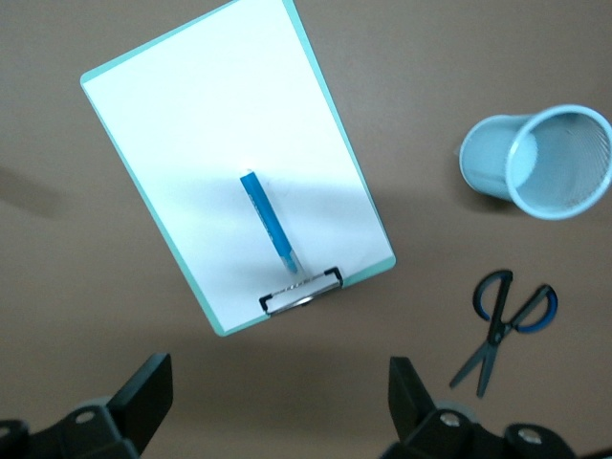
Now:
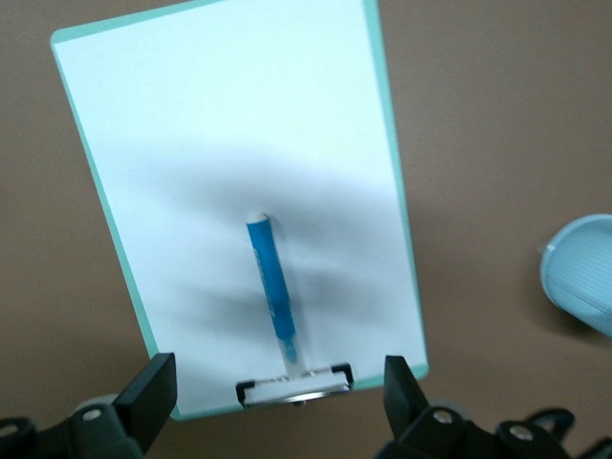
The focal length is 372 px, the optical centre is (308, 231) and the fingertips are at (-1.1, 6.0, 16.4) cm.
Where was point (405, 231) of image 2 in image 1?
[353, 160]
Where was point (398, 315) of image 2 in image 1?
[364, 223]
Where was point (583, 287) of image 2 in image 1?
[490, 170]
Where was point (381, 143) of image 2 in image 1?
[320, 102]
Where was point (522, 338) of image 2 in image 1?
[458, 221]
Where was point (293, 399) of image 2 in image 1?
[300, 302]
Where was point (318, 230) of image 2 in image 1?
[291, 173]
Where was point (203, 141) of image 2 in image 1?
[198, 128]
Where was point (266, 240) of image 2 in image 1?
[256, 187]
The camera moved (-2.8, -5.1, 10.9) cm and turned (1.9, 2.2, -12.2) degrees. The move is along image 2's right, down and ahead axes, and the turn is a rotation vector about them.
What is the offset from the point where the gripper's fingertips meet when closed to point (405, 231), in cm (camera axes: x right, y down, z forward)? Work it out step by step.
Same point in image 1: (353, 160)
Lens distortion: small
With the camera's turn undone = (353, 160) rotated by (-1.9, -2.2, 12.2) degrees = (351, 182)
Disparity in x = 351 - 405 = -54 px
Pixels from centre = 351 - 308 = 43 px
Depth = (focal length * move right - pixels from centre * move ahead) / disparity = (372 * (-2.8) - 43 * 10.9) / (-54) = (-1041.6 - 468.7) / (-54) = -1510.3 / (-54) = 28.0 cm
Right of the camera = (x - centre x) * depth / focal length = (405 - 308) * 28.0 / 372 = 7.3 cm
Down from the camera = (y - centre y) * depth / focal length = (231 - 231) * 28.0 / 372 = 0.0 cm
From the fingertips = (right, down, depth) - fingertips = (7.3, 0.0, 28.0) - (-1.1, 6.0, 16.4) = (8.4, -6.0, 11.6) cm
If I closed now, would that point be between the fingertips? no
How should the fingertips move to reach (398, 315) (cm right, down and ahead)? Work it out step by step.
Same point in image 1: (364, 223)
Lens distortion: small
With the camera's turn undone = (364, 223) rotated by (-1.9, -2.2, 12.2) degrees = (349, 246)
Disparity in y = 246 - 315 = -69 px
Pixels from centre = 246 - 231 = 15 px
Depth = (focal length * move down - pixels from centre * move ahead) / disparity = (372 * (-5.1) - 15 * 10.9) / (-69) = (-1897.2 - 163.5) / (-69) = -2060.7 / (-69) = 29.9 cm
Right of the camera = (x - centre x) * depth / focal length = (398 - 308) * 29.9 / 372 = 7.2 cm
Down from the camera = (y - centre y) * depth / focal length = (315 - 231) * 29.9 / 372 = 6.8 cm
From the fingertips = (right, down, depth) - fingertips = (7.2, 6.8, 29.9) - (-1.1, 6.0, 16.4) = (8.3, 0.8, 13.5) cm
If I closed now, would that point be between the fingertips? no
